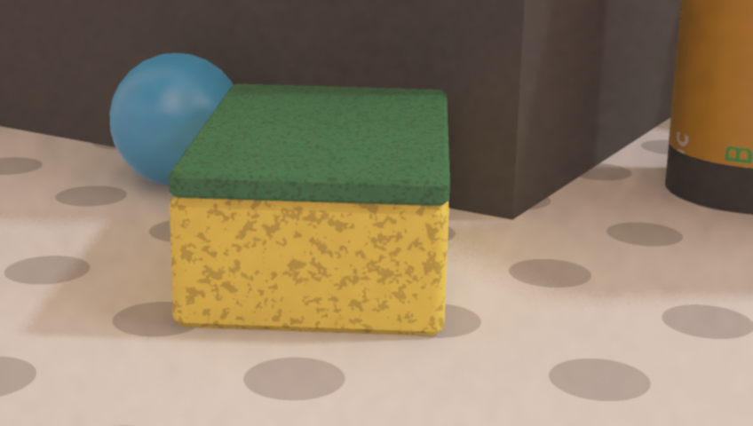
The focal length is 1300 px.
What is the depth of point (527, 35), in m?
0.383
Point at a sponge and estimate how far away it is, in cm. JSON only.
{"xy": [314, 212], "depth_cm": 29.9}
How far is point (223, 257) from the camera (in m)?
0.304
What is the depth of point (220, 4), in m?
0.429
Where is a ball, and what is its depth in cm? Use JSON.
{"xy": [163, 111], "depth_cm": 39.8}
